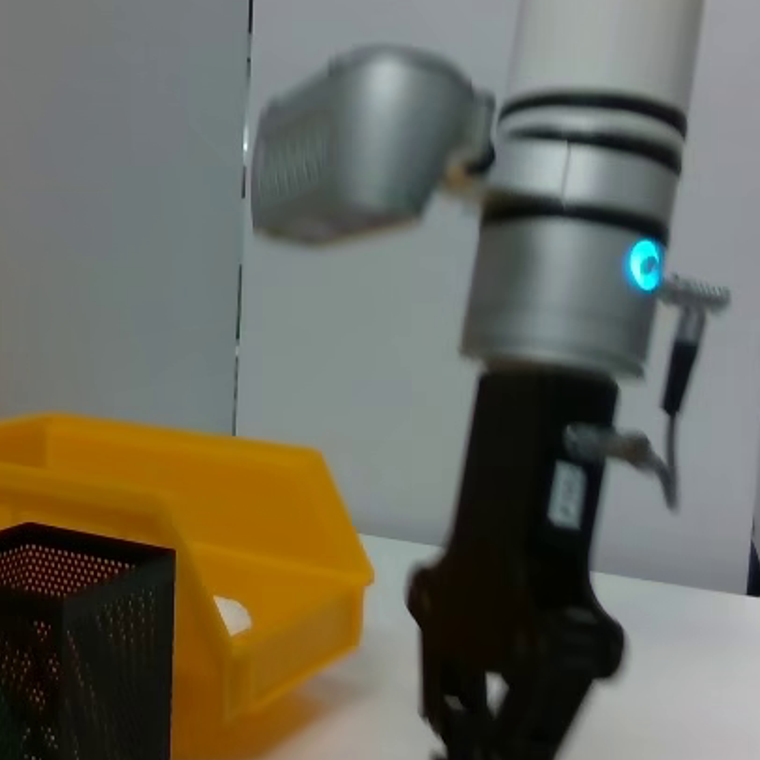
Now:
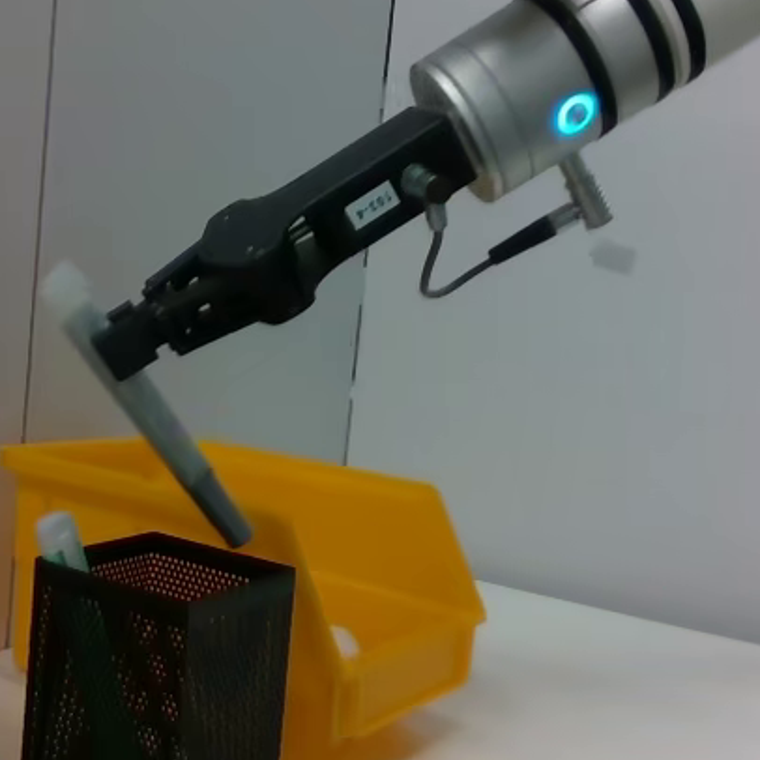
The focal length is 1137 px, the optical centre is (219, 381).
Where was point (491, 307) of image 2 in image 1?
[368, 264]
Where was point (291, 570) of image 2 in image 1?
[171, 552]
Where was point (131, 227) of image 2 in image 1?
out of view
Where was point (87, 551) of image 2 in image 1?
out of view
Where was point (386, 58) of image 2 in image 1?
[250, 14]
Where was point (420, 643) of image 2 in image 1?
[309, 611]
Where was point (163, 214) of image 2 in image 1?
[26, 185]
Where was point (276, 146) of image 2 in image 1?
[141, 110]
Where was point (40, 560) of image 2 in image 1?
out of view
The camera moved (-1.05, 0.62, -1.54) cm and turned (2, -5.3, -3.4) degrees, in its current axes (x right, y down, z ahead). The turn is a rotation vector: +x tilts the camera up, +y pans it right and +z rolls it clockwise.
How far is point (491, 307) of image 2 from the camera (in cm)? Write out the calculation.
In image 1: (368, 264)
Lens distortion: small
With the camera's turn undone = (368, 264) rotated by (-2, 5.3, 3.4) degrees = (482, 315)
Disparity in x = 482 - 491 = -9 px, too small to triangulate
Estimated depth ≈ 90.9 cm
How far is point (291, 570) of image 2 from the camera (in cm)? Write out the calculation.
In image 1: (171, 552)
Lens distortion: small
With the camera's turn undone = (171, 552) rotated by (-2, 5.3, 3.4) degrees = (265, 593)
Disparity in x = 265 - 291 = -26 px
Pixels from centre = 265 - 219 = 46 px
Depth = (focal length × move right - pixels from centre × move ahead) / disparity = (1137 × (-1.05) - 46 × (-1.54)) / (-26) = (-1193.85 - (-70.84)) / (-26) = -1123.01 / (-26) = 43.2 cm
